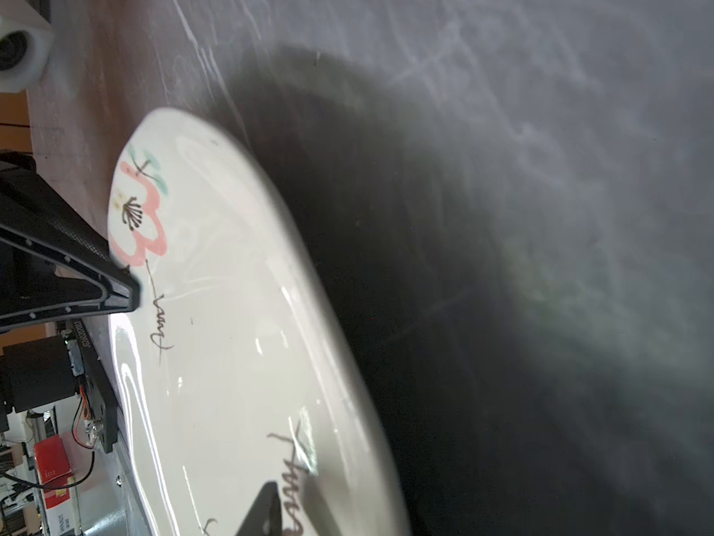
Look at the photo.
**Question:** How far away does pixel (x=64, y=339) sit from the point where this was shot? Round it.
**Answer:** about 0.37 metres

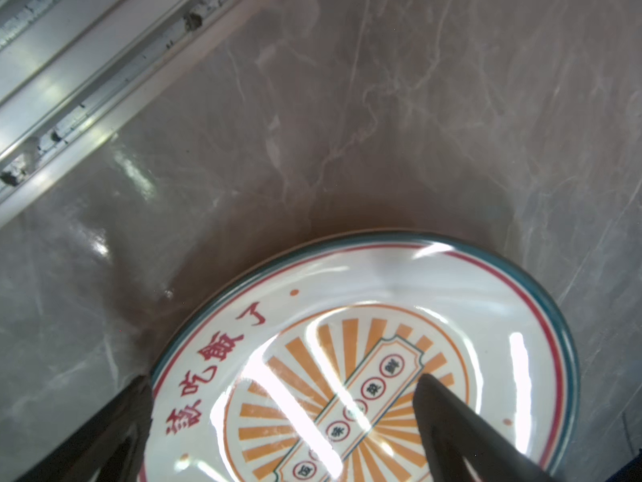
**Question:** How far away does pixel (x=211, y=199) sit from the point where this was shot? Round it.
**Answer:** about 0.09 metres

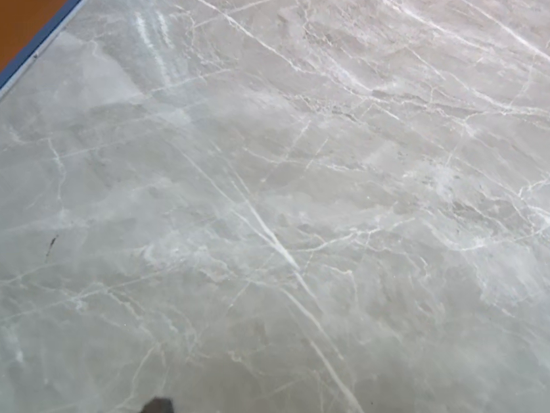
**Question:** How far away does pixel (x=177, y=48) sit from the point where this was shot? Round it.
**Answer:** about 0.30 metres

